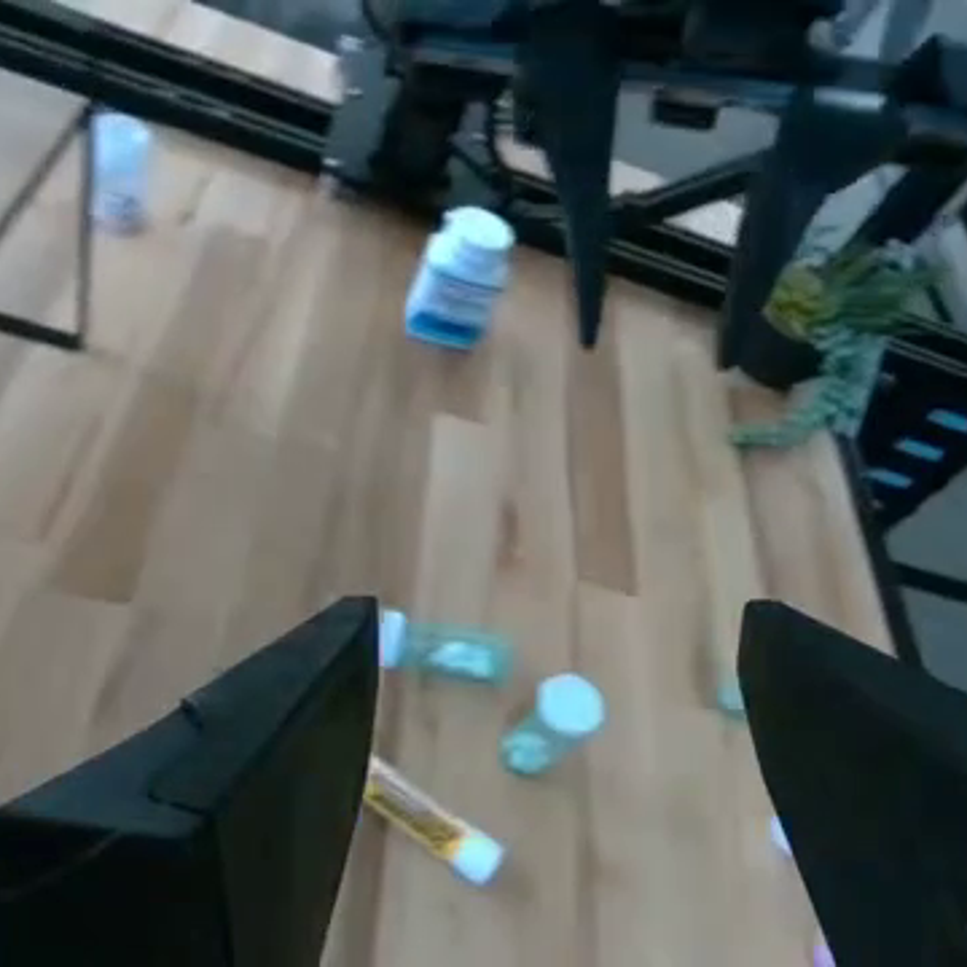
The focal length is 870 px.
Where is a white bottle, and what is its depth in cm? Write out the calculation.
Location: (452, 294)
Endpoints: (436, 342), (486, 211)
Span in the image = √((486 − 436)² + (342 − 211)²) = 140 px
True span ≈ 8.9 cm
Depth = focal length × true span / span in the image = 870 × 8.9 / 140 = 55.3 cm
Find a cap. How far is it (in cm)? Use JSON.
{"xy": [573, 707], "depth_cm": 37.5}
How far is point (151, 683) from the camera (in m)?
0.378
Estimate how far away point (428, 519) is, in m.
0.487
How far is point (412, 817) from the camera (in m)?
0.372
